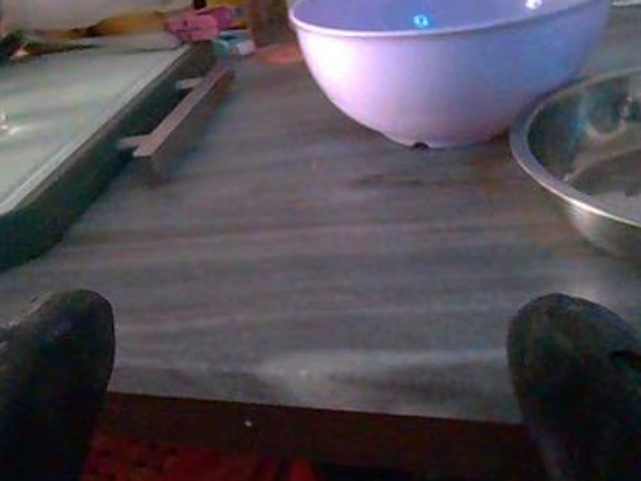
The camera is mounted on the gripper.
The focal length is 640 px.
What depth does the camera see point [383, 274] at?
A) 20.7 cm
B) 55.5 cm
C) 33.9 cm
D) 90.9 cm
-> A
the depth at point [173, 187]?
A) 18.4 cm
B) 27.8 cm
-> B
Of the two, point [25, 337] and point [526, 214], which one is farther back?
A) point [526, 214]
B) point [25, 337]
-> A
